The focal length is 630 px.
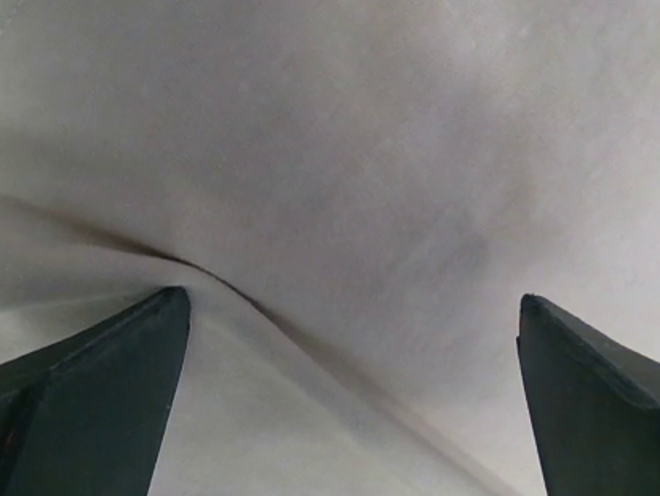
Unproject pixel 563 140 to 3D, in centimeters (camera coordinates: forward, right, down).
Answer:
(16.1, 6.2, -2.9)

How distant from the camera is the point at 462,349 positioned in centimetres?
18.8

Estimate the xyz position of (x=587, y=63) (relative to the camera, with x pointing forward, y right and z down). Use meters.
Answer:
(0.152, 0.065, -0.047)

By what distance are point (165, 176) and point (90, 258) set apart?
2.6 cm

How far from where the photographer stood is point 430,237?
166mm

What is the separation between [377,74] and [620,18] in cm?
6.4

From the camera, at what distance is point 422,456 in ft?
0.678

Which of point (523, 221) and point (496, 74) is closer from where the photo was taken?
point (496, 74)

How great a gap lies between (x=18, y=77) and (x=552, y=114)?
0.400 ft

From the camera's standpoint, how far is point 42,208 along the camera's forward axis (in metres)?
0.137

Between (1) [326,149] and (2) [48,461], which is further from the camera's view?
(1) [326,149]

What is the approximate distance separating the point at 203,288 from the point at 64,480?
65 millimetres

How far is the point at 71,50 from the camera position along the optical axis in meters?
0.124

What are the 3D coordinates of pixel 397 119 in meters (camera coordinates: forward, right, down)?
(0.147, 0.016, -0.031)

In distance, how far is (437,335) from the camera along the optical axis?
0.183 metres

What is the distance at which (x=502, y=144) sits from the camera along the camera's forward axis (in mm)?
158

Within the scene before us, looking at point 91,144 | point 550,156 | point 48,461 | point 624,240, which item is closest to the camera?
point 48,461

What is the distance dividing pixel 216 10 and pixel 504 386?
14.3 centimetres

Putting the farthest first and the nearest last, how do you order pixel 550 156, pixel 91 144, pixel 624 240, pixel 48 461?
1. pixel 624 240
2. pixel 550 156
3. pixel 91 144
4. pixel 48 461

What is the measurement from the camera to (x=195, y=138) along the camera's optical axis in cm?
13.8

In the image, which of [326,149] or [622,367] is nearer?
[622,367]

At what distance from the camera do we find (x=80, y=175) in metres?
0.136

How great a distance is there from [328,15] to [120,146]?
0.171 ft
